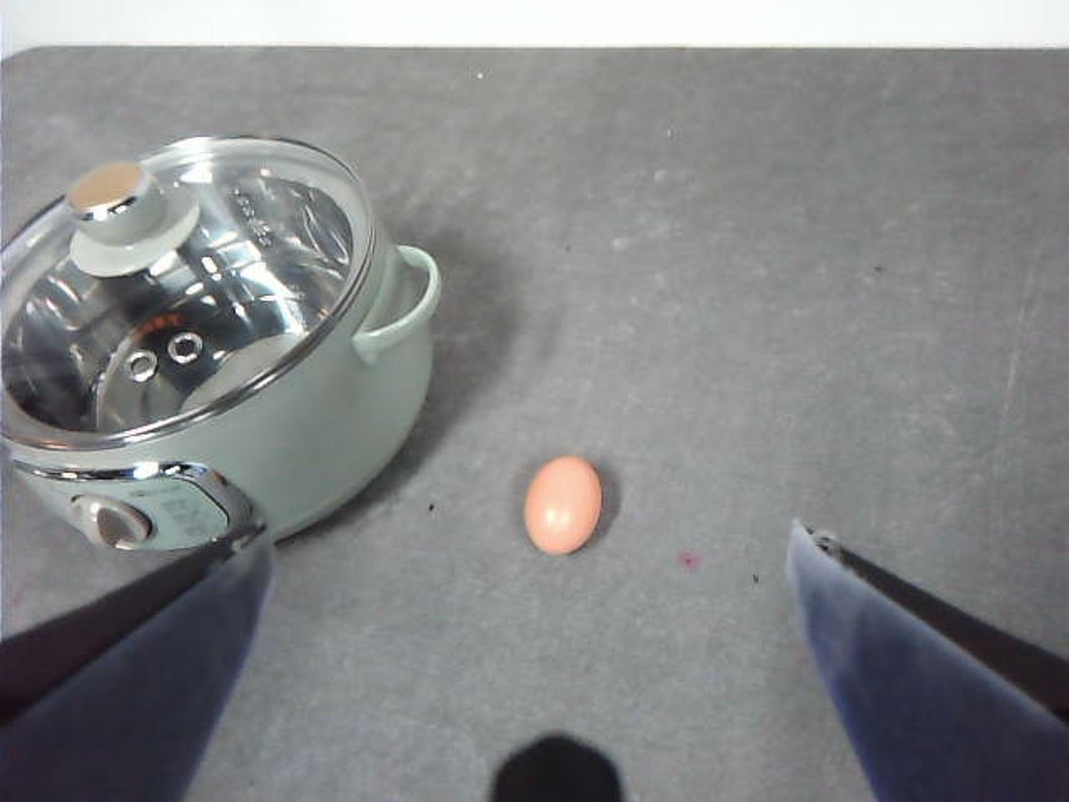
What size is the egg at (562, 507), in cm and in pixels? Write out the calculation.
Actual span ≈ 5.5 cm
Opposite edges: (562, 456), (562, 553)
Span in pixels = 553 - 456 = 97 px
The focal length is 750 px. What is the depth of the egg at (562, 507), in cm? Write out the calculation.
Distance = focal length · actual span / span in pixels = 750 · 5.5 / 97 = 42.5 cm
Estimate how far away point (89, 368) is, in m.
0.46
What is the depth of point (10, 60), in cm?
90.8
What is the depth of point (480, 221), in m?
0.61
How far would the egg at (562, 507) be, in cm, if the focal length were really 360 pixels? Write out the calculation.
Distance = focal length · actual span / span in pixels = 360 · 5.5 / 97 = 20.4 cm
